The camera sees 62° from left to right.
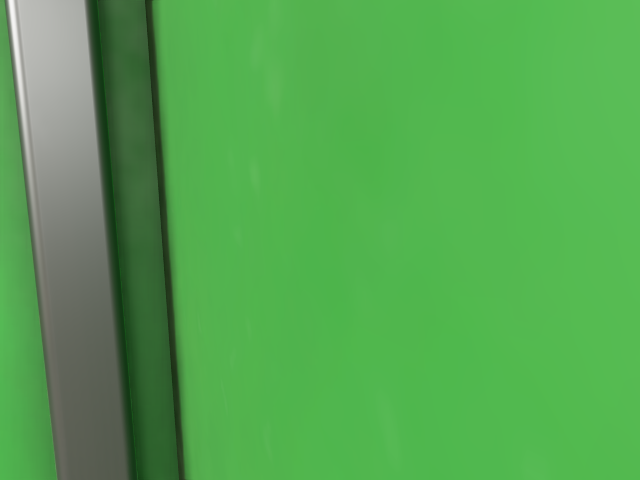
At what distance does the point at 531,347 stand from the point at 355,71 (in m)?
0.081

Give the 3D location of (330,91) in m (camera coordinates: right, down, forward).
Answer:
(0.003, -0.042, 0.151)

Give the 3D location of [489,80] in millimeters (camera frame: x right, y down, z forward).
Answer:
(30, -28, 94)

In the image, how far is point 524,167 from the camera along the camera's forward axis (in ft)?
0.290

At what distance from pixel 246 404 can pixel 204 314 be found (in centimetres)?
8.9

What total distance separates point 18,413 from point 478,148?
18.91 inches

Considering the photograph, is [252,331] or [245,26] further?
[252,331]

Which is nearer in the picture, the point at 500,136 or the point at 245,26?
the point at 500,136

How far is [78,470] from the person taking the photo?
0.419 metres

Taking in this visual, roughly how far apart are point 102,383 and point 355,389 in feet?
1.076

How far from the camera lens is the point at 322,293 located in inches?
6.61

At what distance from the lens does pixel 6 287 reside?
435 mm

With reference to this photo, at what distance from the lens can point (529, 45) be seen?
8.5 cm

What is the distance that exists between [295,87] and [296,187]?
0.032m

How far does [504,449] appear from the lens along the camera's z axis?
99mm

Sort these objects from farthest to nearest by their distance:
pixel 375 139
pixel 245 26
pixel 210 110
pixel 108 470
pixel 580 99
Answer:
pixel 108 470 → pixel 210 110 → pixel 245 26 → pixel 375 139 → pixel 580 99

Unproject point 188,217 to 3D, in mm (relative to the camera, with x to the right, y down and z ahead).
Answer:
(-88, -15, 358)

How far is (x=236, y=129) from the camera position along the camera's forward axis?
238mm

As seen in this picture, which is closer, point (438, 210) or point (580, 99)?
point (580, 99)

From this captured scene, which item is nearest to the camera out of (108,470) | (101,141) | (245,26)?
(245,26)

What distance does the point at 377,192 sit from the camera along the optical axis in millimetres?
132

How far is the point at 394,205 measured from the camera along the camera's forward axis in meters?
0.126

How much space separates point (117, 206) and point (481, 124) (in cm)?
41.8
